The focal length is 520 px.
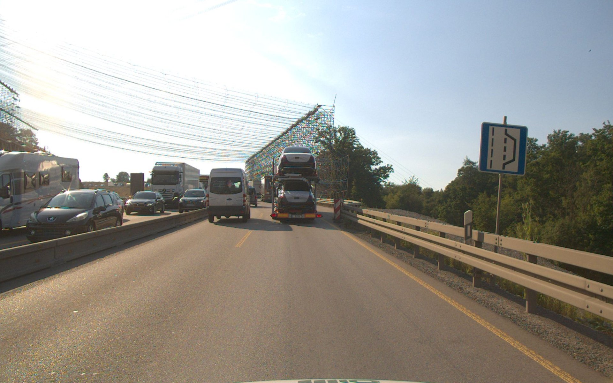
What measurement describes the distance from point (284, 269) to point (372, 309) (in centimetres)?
386

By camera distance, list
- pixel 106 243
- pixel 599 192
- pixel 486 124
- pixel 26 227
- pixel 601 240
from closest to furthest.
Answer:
pixel 486 124 → pixel 106 243 → pixel 26 227 → pixel 601 240 → pixel 599 192

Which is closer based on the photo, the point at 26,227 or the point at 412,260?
the point at 412,260

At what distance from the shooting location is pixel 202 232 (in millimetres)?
19858

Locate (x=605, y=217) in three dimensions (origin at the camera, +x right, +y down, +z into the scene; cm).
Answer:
(3775, 359, 6629)

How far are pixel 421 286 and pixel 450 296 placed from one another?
2.70ft

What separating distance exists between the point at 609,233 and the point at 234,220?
186ft

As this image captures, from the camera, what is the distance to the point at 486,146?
29.3 feet

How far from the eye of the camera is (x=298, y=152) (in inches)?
1007

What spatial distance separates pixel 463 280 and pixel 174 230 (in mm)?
14291

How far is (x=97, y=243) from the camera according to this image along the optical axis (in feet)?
42.5

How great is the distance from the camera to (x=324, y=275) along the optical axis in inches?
380

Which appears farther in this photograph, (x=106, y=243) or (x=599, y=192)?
(x=599, y=192)

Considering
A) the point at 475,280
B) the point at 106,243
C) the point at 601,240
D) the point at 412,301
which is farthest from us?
the point at 601,240

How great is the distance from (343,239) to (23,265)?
10.1m

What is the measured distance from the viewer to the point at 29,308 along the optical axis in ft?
22.7

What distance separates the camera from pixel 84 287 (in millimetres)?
8454

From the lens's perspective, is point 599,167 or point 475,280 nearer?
point 475,280

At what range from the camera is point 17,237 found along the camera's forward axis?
1712cm

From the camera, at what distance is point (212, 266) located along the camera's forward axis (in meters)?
10.7

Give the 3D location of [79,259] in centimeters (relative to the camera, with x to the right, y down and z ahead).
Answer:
(-519, 150, 1150)

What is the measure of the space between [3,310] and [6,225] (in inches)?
450

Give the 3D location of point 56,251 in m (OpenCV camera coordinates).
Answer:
(-5.24, 1.24, 10.60)
